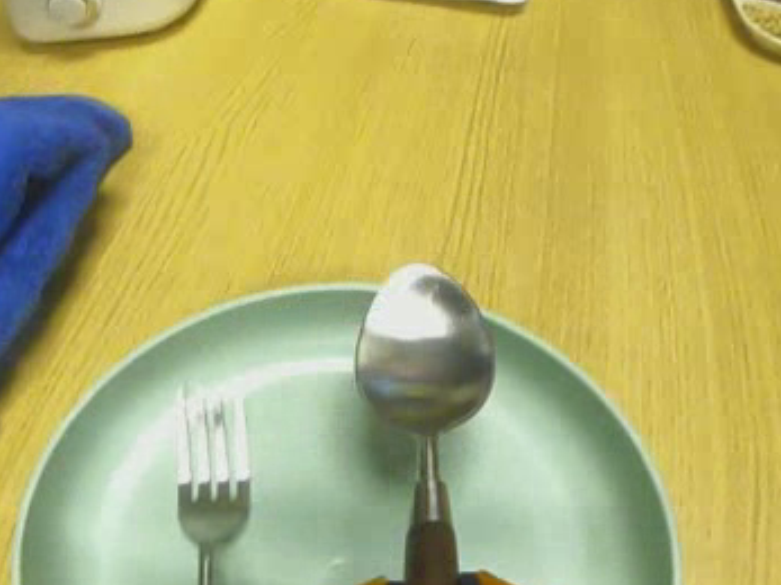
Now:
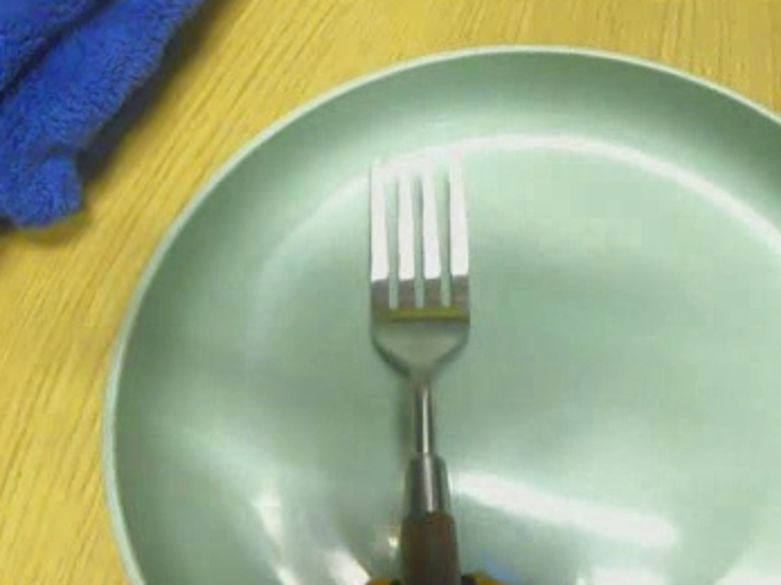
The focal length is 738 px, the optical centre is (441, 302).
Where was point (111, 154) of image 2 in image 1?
[9, 376]
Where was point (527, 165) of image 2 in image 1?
[313, 376]
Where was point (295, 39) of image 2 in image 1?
[148, 273]
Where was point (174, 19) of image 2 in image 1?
[48, 266]
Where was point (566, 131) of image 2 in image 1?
[341, 347]
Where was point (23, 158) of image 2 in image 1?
out of view
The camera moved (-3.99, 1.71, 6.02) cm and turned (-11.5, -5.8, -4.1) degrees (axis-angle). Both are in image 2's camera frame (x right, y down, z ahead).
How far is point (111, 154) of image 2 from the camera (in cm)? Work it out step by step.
Match in image 1: (9, 376)
Lens distortion: too large to triangulate
Depth by eye ≈ 19.6 cm
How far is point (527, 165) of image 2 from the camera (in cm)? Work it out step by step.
Match in image 1: (313, 376)
Lens distortion: too large to triangulate
Depth by eye ≈ 18.3 cm
